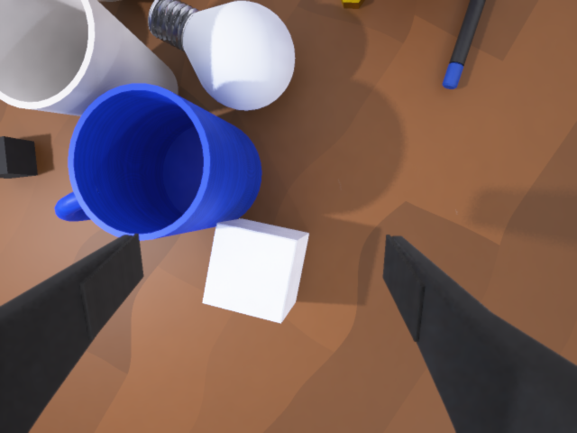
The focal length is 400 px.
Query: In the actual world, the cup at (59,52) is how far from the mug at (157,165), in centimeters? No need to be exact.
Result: 8 centimeters
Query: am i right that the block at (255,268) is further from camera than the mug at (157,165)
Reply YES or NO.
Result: NO
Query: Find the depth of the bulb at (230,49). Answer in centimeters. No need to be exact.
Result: 20 centimeters
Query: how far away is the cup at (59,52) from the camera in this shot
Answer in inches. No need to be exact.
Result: 9 inches
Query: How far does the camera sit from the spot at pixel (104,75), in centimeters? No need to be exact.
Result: 19 centimeters
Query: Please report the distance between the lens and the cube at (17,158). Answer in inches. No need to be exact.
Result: 11 inches
